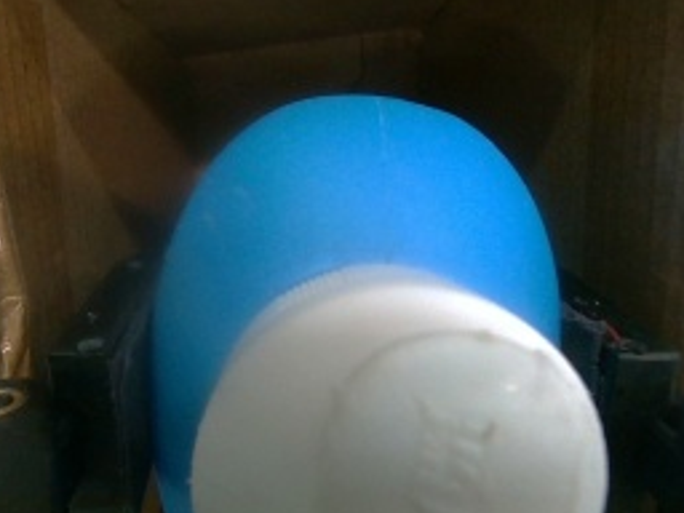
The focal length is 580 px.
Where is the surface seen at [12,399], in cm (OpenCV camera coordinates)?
(-3.9, 1.7, 6.4)

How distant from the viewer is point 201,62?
210 mm

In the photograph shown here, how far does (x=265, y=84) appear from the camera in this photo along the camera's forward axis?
0.216m

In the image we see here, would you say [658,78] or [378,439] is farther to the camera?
[658,78]

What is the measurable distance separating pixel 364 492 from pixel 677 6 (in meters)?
0.073

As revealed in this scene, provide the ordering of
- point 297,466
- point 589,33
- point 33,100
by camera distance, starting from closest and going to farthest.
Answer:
point 297,466 → point 33,100 → point 589,33

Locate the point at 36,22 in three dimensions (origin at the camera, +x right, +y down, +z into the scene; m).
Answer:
(-0.047, -0.036, 0.084)

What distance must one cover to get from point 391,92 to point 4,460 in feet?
0.635

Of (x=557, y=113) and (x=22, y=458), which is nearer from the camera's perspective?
(x=22, y=458)

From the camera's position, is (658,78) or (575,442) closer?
(575,442)

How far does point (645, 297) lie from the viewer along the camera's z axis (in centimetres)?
7.6

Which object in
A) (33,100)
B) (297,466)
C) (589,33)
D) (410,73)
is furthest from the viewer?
(410,73)

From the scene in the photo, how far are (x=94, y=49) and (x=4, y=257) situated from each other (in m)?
0.052

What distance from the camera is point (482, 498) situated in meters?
0.056

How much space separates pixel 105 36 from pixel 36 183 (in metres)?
0.033

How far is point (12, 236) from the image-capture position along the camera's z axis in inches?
2.87

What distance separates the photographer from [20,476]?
0.181ft

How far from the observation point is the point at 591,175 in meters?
0.093

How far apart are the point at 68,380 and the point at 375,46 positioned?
7.13 inches

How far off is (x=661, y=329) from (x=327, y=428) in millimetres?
44

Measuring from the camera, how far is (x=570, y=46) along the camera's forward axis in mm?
110

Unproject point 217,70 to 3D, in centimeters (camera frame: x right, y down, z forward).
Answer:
(-4.7, -7.0, 21.2)

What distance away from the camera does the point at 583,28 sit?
0.105m
